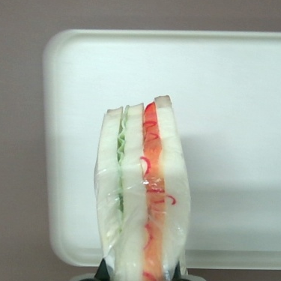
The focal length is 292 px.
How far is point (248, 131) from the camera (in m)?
0.328
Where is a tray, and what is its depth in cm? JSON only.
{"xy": [261, 135], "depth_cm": 32.9}
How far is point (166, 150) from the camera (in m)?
0.179
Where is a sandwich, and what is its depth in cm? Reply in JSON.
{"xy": [142, 210], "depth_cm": 15.9}
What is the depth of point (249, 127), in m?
0.328
